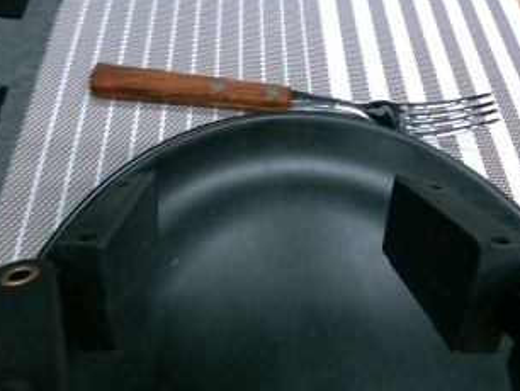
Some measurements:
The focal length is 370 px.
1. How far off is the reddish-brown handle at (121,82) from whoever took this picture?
178 millimetres
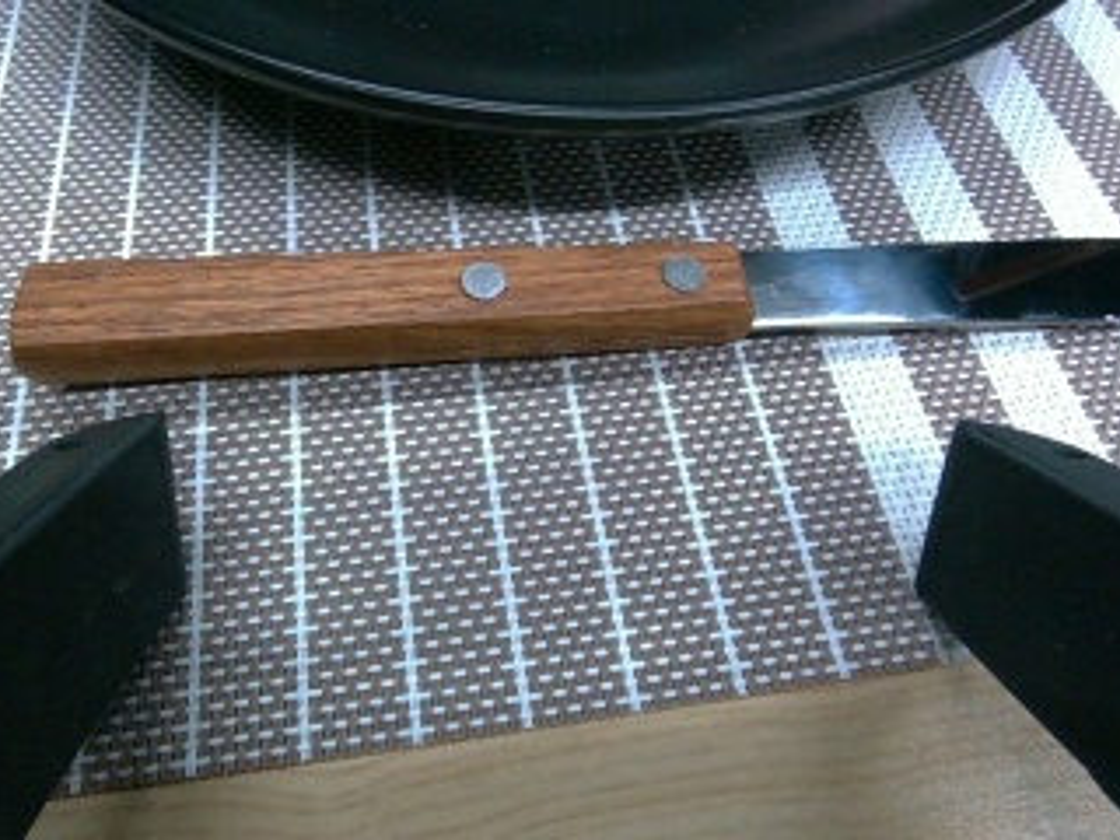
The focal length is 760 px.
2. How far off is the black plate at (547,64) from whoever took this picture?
114 millimetres
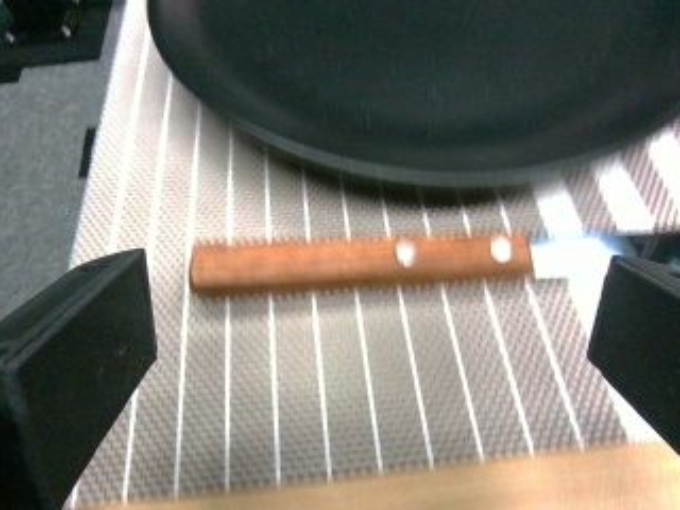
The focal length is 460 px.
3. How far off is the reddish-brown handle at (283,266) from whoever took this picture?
130 millimetres
